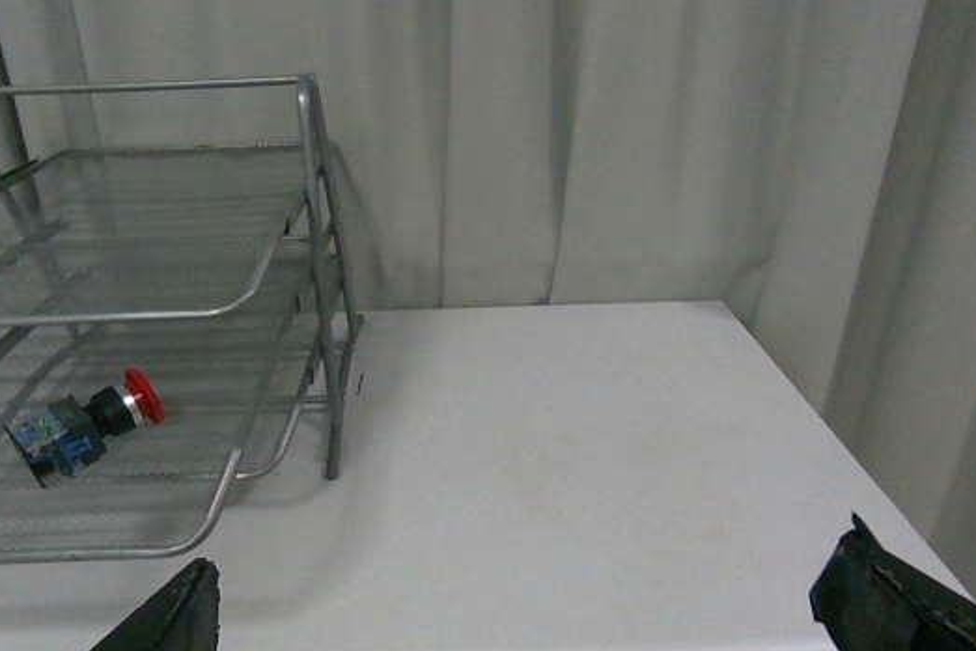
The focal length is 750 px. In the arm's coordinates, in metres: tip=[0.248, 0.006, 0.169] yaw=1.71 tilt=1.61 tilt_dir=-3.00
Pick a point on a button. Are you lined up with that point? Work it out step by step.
Button: pixel (81, 428)
Going straight down, the gripper lands: below the image
Gap right in the image ≈ -0.233 m
Gap up in the image ≈ 0.316 m
Image right, in the arm's axes = (cos(yaw), sin(yaw)) = (cos(1.71), sin(1.71)) = (-0.139, 0.990)
Image up, in the arm's axes = (-sin(yaw), cos(yaw)) = (-0.990, -0.139)
Move = gap right × image right + gap up × image up = -0.233 × (-0.139, 0.990) + 0.316 × (-0.990, -0.139) = (-0.280, -0.275) m
New position = tip + move = (0.248, 0.006) + (-0.280, -0.275) = (-0.032, -0.269) m
Distance to move = √((-0.280)² + (-0.275)²) = 0.392 m
Lined up (within 0.02 m)? 0.392 ≥ 0.02, so no
